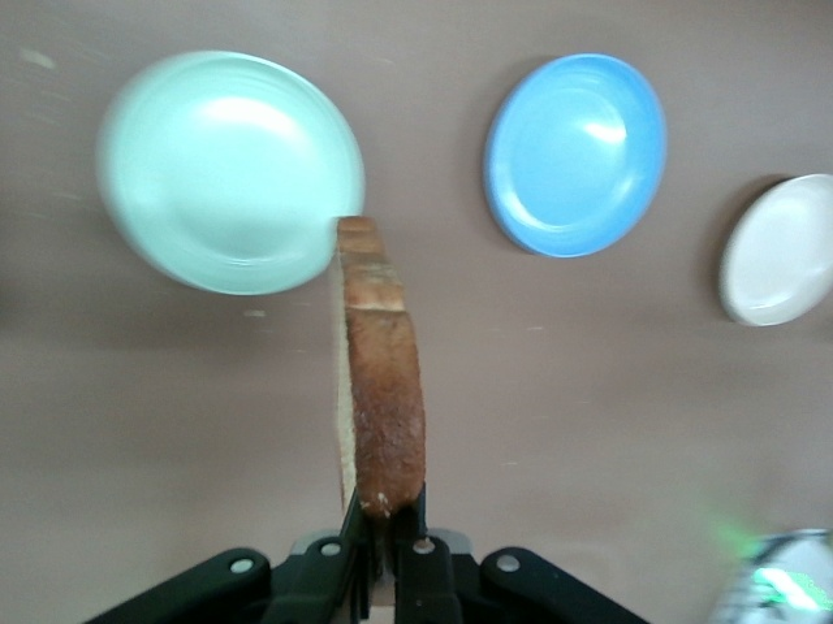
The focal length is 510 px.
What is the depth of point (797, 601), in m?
0.867
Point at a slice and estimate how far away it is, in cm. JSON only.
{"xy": [378, 385], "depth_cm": 12.8}
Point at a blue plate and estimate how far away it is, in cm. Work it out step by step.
Location: (577, 155)
Edges: (575, 55), (575, 256)
Apparent span = 256 − 55 = 201 px
Actual span ≈ 19.7 cm
Depth = focal length × actual span ÷ apparent span = 510 × 19.7 ÷ 201 = 50.0 cm
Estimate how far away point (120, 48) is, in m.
0.397
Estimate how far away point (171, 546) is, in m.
0.571
